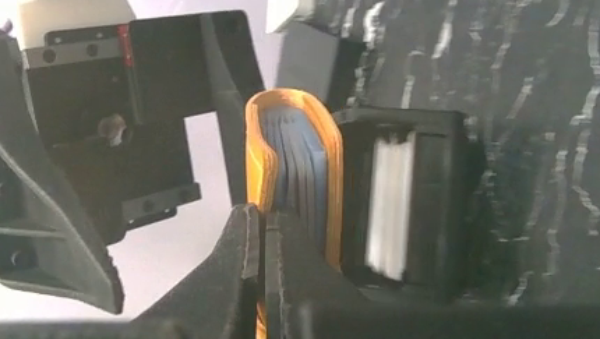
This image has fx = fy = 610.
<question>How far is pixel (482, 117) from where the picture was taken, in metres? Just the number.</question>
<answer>0.391</answer>
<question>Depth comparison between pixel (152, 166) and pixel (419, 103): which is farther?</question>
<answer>pixel (419, 103)</answer>
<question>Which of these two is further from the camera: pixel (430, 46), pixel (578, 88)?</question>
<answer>pixel (430, 46)</answer>
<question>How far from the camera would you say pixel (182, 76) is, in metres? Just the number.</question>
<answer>0.292</answer>
